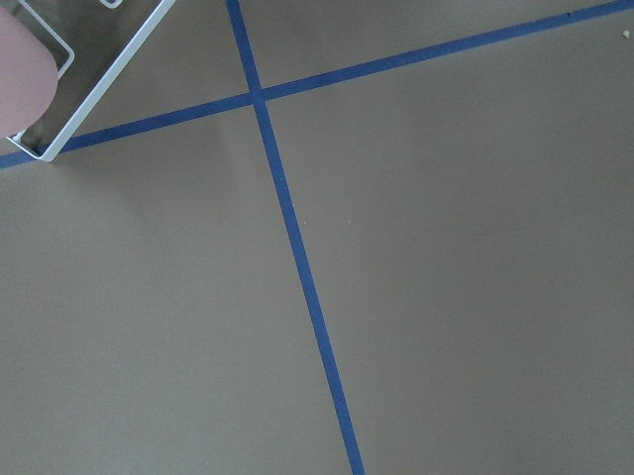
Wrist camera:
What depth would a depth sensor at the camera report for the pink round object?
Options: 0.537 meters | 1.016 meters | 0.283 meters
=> 0.283 meters
